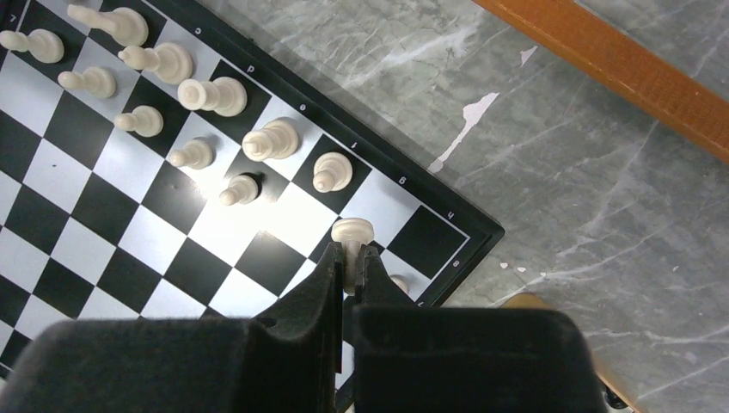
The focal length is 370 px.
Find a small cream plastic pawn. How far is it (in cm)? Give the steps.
Location: (196, 155)
Opposite edges: (168, 154), (213, 154)
Apparent span = 213 - 168 = 45 px
Physical span: about 2.4 cm
Depth = focal length * physical span / apparent span = 370 * 2.4 / 45 = 19.7 cm
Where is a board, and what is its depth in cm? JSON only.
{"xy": [125, 244], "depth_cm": 21.8}
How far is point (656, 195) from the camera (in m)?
0.205
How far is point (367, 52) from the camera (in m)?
0.196
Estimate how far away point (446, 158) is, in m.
0.208
